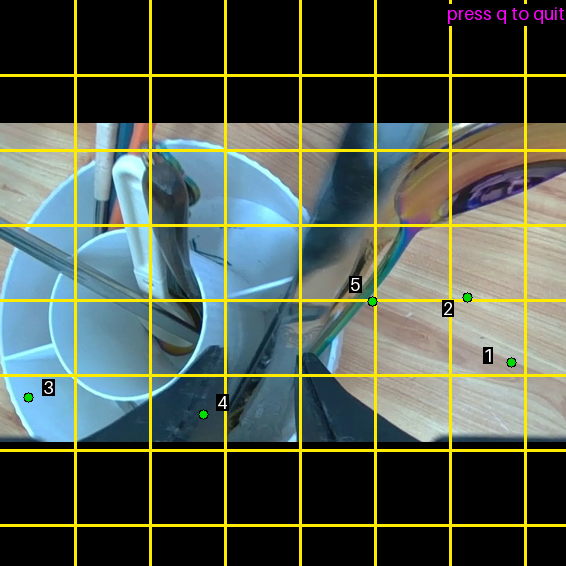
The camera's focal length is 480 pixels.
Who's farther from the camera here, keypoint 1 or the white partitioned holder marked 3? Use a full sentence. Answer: Of keypoint 1 and the white partitioned holder marked 3, the one sitting further away is keypoint 1.
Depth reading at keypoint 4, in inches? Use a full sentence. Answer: Relative to the camera, keypoint 4 sits at a depth of 3.7 inches.
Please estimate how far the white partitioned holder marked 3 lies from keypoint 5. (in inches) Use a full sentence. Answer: The actual distance between the white partitioned holder marked 3 and keypoint 5 is close to 7.1 inches.
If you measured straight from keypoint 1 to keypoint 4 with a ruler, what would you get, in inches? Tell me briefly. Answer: Straight-line distance, keypoint 1 to keypoint 4: 8.3 inches.
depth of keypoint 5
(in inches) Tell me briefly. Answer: The depth of keypoint 5 is 10.7 inches.
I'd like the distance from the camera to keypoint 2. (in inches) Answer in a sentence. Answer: The distance from the camera to keypoint 2 comes out to 10.4 inches.
